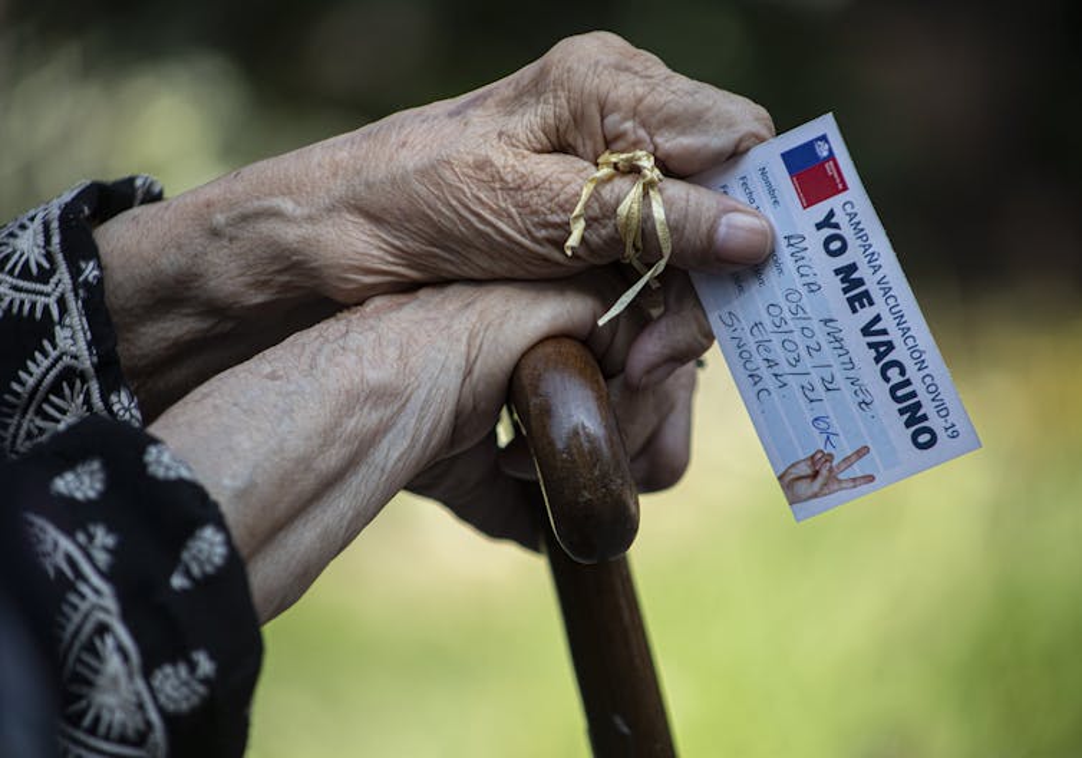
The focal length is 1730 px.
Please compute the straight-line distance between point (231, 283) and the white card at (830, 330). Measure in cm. About 16.5 cm, straight-line.
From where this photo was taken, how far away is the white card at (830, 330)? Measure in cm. 44.6 cm, roughly.
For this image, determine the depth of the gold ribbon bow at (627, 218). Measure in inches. Somewhere near 17.5 in.
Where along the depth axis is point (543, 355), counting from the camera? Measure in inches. Somewhere near 18.0 in.
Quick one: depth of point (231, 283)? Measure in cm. It's 48.1 cm away.
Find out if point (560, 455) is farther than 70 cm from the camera No.
